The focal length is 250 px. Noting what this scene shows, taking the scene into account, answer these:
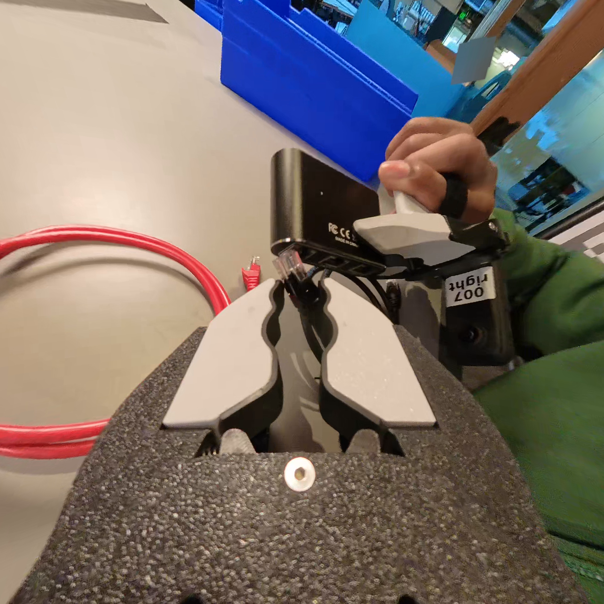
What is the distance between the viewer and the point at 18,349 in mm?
125

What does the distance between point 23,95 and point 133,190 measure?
4.79 inches

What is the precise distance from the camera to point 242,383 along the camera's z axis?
72mm

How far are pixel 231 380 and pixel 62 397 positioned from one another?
0.361 ft

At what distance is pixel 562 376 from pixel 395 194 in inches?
9.50

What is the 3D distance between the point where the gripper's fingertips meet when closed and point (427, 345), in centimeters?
17.9

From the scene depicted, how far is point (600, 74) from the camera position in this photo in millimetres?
2994

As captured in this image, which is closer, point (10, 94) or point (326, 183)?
point (326, 183)

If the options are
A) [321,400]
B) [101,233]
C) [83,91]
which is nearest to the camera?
[321,400]

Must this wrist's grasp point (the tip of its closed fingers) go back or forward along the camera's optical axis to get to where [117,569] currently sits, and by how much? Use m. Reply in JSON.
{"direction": "back", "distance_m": 0.105}

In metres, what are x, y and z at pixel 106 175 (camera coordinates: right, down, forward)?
(-0.155, -0.101, 0.201)

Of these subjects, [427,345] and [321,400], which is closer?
[321,400]

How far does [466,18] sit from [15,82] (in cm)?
673.1

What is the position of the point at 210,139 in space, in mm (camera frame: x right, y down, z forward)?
(-104, -185, 289)

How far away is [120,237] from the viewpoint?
0.540 ft

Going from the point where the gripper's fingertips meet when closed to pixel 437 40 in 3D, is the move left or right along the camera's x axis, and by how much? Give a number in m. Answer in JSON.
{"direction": "right", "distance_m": 0.446}

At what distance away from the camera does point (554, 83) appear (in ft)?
3.56

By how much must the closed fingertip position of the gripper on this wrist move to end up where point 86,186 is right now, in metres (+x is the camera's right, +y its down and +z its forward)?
(-0.159, -0.075, 0.045)

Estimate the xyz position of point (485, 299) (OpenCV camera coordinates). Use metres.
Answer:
(0.151, -0.002, 0.208)

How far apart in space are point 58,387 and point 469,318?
0.28 m

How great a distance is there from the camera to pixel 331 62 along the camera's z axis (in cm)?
31.0

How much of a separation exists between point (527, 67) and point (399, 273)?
1.59 metres

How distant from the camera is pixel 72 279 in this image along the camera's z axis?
0.496ft

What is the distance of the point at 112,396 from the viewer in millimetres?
131

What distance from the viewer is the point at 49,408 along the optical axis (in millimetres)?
118

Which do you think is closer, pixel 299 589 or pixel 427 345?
pixel 299 589

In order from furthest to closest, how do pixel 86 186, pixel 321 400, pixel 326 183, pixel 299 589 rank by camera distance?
pixel 86 186
pixel 326 183
pixel 321 400
pixel 299 589
